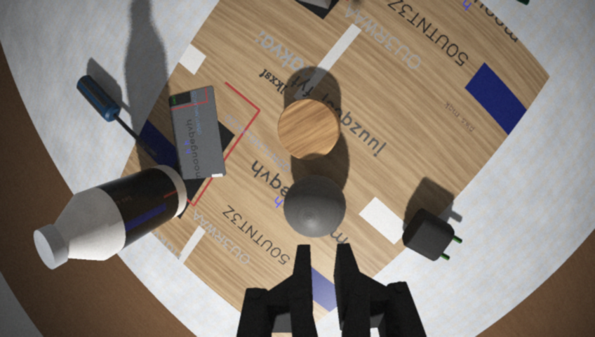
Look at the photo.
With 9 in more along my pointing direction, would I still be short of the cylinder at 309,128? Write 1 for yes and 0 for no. 0
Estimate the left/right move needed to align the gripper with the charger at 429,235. right 3.8 in
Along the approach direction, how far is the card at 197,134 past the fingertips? 6.3 in
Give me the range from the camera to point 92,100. 10.3 in
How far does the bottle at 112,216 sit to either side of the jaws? left 5.9 in
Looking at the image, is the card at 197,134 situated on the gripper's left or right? left
